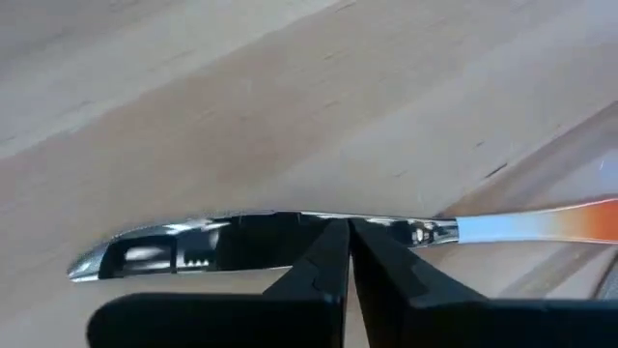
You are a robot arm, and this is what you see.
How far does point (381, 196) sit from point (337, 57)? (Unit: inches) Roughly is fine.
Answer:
Straight line: 2 in.
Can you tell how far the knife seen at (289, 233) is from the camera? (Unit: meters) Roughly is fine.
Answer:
Somewhere near 0.11 m.
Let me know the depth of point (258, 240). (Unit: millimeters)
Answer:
Somewhere near 105 mm.
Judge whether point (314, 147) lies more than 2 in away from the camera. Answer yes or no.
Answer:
Yes
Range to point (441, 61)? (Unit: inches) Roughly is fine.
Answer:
About 5 in.
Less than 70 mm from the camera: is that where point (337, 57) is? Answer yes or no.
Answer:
No
